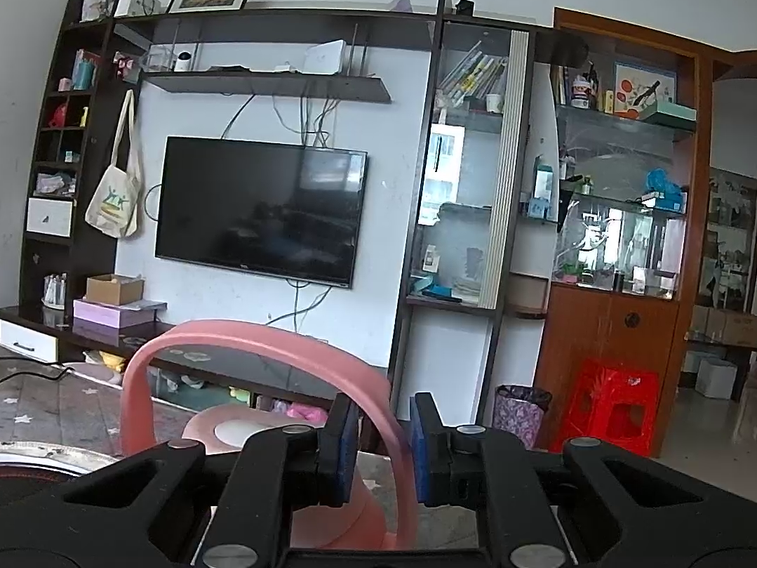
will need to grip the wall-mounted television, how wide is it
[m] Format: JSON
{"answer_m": 0.6}
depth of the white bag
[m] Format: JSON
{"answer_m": 2.5}
